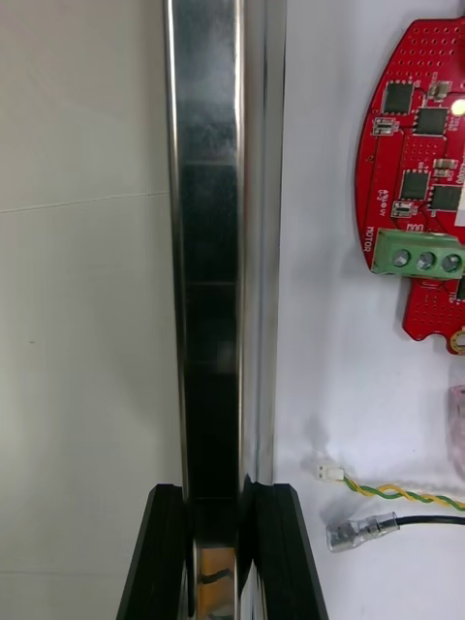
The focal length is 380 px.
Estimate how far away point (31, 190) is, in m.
0.10
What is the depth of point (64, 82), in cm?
9.3
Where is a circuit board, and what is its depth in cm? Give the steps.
Pixel: (411, 162)
Edges: (410, 26), (410, 335)
Span in the image = 335 - 26 = 309 px
True span ≈ 7.7 cm
Distance = focal length × true span / span in the image = 380 × 7.7 / 309 = 9.5 cm
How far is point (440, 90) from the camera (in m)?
0.09
